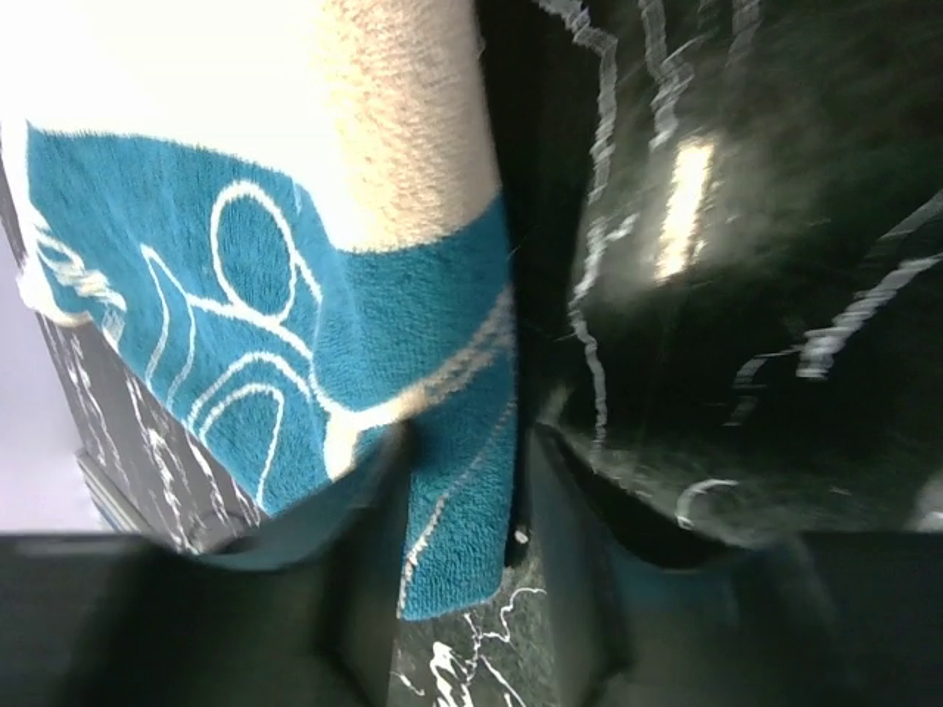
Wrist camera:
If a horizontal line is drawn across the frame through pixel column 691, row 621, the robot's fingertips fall above it.
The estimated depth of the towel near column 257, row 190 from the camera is 16.5 cm.
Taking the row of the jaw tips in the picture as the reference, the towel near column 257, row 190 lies above it.
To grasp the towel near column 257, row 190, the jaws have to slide left.
